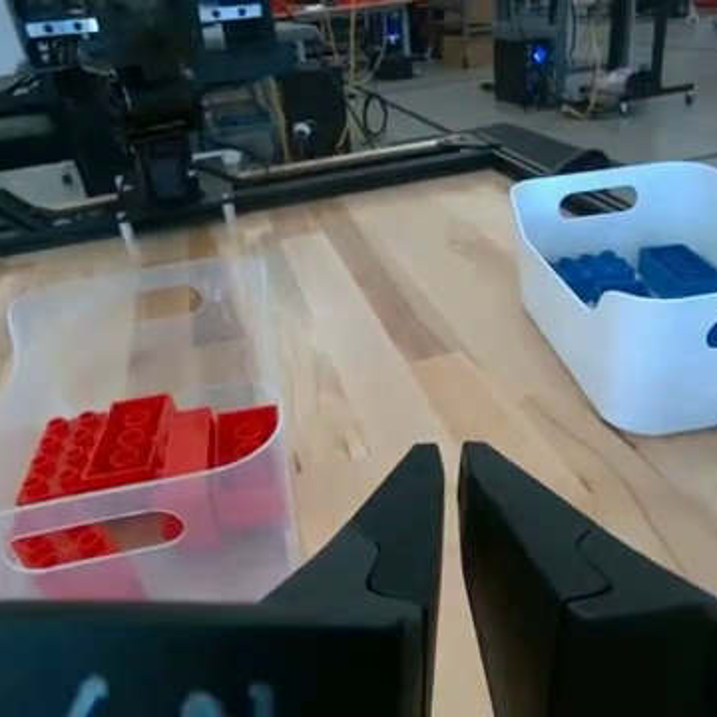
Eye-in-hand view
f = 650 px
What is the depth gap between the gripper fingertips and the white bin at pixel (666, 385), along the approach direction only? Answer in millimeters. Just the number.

188

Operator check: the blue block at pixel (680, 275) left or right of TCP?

right

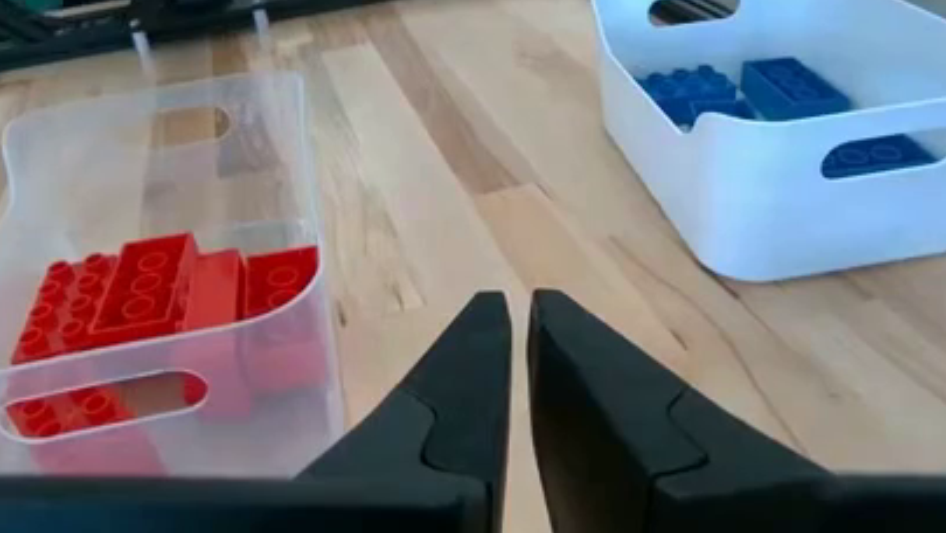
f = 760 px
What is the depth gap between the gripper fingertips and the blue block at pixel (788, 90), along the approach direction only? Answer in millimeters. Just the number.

314

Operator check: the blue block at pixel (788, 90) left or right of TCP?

right

